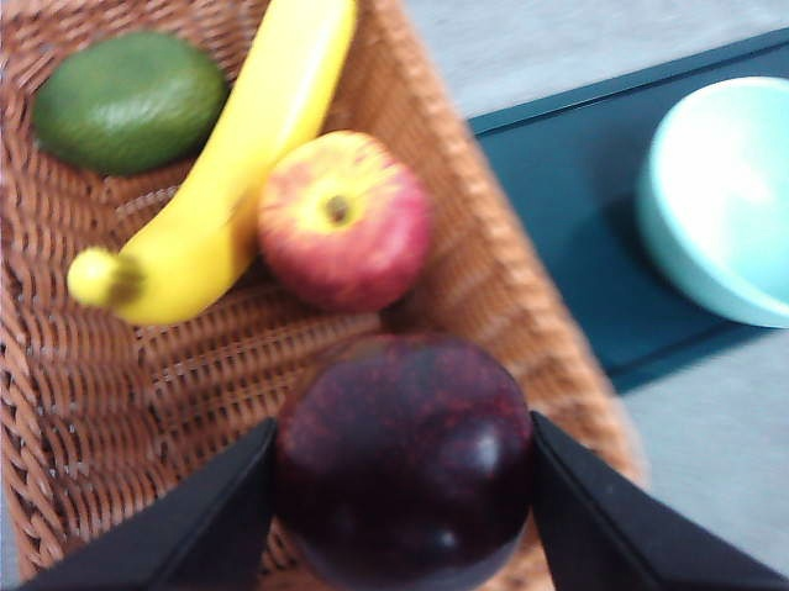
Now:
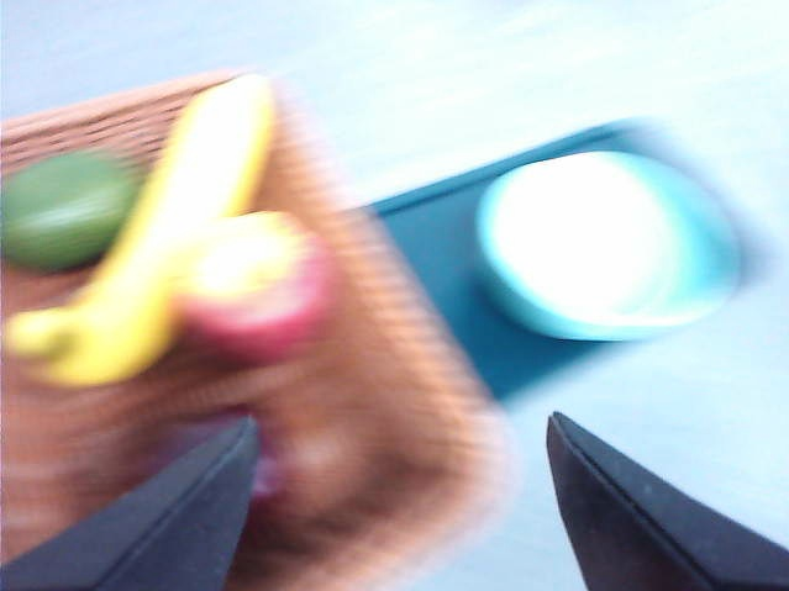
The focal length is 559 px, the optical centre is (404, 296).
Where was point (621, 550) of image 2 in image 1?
on the gripper
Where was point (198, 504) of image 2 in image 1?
on the gripper
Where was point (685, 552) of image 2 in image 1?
on the gripper
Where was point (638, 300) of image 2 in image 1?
out of view
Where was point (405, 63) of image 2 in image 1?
out of view
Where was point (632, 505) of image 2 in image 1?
on the gripper
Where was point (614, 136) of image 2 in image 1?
out of view
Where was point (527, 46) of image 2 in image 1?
out of view
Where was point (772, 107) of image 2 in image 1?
out of view
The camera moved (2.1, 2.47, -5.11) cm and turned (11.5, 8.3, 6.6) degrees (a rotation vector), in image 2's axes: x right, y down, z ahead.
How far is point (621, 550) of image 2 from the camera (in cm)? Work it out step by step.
In image 1: it moves with the camera, so can't triangulate
Depth by eye ≈ 8.8 cm
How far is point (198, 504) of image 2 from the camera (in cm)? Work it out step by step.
In image 1: it moves with the camera, so can't triangulate
Depth by eye ≈ 9.4 cm
